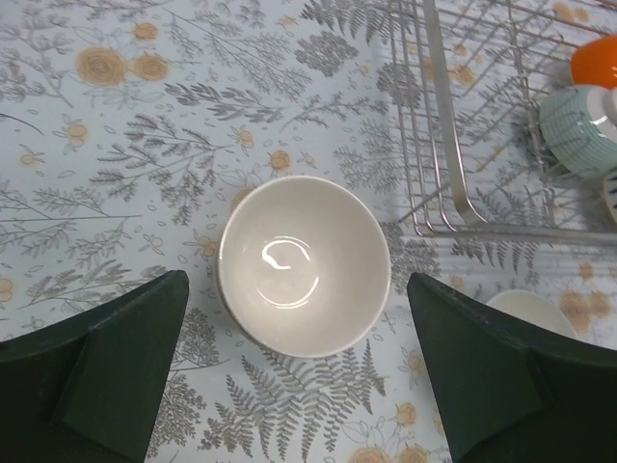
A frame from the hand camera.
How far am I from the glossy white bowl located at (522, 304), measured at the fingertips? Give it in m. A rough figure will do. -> ~0.27 m
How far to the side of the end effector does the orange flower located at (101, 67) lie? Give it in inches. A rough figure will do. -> 7 in left
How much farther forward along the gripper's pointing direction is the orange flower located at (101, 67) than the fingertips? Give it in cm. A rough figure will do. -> ~24 cm
